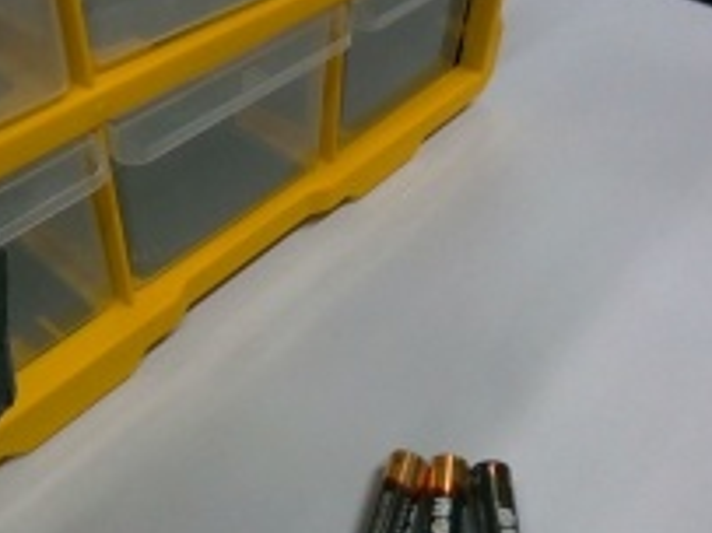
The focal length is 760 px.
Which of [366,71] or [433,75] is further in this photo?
[433,75]

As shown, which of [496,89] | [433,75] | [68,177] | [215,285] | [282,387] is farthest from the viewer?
[496,89]

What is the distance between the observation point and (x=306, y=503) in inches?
10.44

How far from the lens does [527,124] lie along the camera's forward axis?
17.24 inches

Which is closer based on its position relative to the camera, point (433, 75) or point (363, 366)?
point (363, 366)

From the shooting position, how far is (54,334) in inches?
10.52

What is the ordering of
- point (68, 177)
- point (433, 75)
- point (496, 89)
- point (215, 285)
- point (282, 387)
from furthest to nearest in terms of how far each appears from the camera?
point (496, 89) → point (433, 75) → point (215, 285) → point (282, 387) → point (68, 177)

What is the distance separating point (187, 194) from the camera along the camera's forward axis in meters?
0.287

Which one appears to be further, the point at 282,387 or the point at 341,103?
the point at 341,103

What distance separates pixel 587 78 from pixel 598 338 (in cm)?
21.3

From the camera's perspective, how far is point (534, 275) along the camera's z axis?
1.159 ft

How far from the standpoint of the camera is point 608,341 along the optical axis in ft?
1.079

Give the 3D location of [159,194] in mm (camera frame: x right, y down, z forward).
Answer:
(-71, -26, 272)

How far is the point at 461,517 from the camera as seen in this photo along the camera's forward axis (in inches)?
9.98

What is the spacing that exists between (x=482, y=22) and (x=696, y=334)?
0.194 meters

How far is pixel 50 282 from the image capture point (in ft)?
0.827

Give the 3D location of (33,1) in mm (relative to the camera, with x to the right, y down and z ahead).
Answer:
(-86, -70, 194)

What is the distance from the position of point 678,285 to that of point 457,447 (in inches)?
5.60

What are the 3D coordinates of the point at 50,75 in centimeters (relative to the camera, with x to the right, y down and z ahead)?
(-8.7, -5.4, 20.9)

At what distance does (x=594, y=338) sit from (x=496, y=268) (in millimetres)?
53

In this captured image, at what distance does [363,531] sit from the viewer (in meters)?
0.260

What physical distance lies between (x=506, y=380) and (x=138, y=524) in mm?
149
